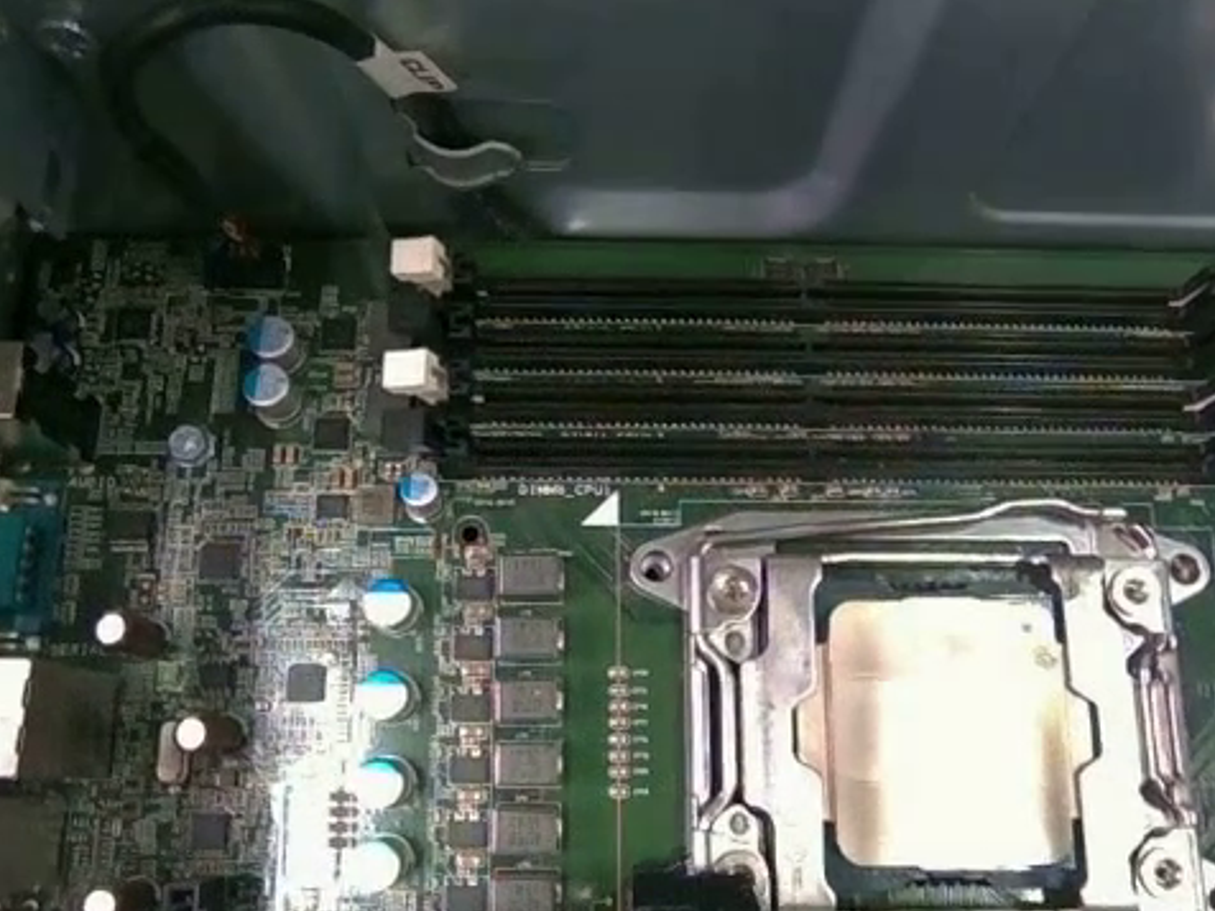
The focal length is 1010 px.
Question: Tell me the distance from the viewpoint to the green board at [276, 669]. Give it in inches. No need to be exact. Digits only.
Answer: 7

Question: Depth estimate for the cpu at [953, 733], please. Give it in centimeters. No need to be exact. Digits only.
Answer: 17

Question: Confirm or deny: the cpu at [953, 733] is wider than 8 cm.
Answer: No

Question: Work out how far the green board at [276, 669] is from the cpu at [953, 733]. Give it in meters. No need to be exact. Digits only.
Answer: 0.11

